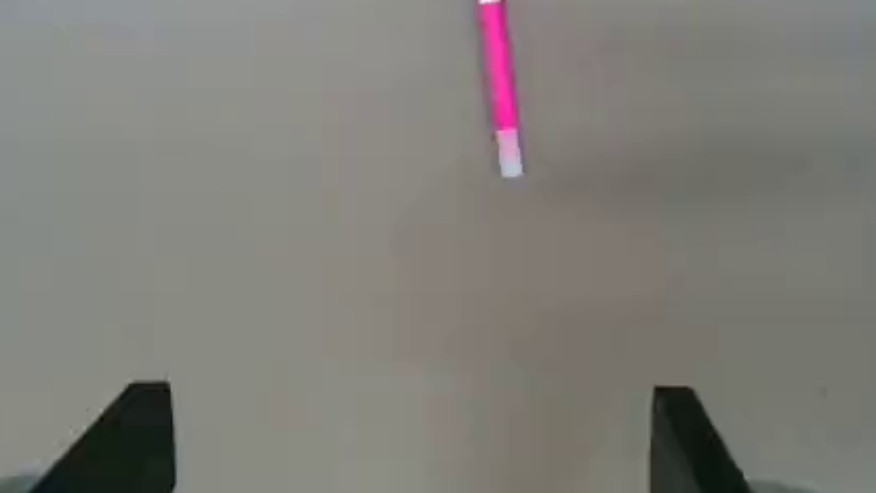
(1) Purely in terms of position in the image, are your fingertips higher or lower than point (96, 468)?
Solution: higher
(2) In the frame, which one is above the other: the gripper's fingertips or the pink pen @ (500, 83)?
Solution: the pink pen @ (500, 83)
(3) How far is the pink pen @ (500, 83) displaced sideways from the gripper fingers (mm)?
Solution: 29 mm right
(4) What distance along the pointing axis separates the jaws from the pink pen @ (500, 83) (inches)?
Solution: 17.1 in
